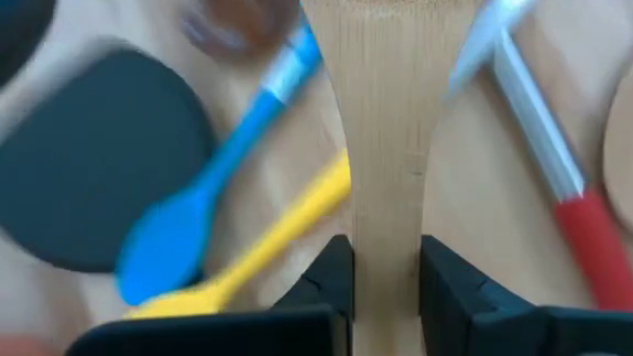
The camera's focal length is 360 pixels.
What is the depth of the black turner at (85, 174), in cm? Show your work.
True span ≈ 12.6 cm
Endpoints: (23, 246), (174, 73)
Span in pixels = √((174 − 23)² + (246 − 73)²) = 230 px
Depth = focal length × true span / span in pixels = 360 × 12.6 / 230 = 19.7 cm
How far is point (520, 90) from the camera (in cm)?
18.2
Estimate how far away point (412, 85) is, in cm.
8.5
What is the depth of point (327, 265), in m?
0.083
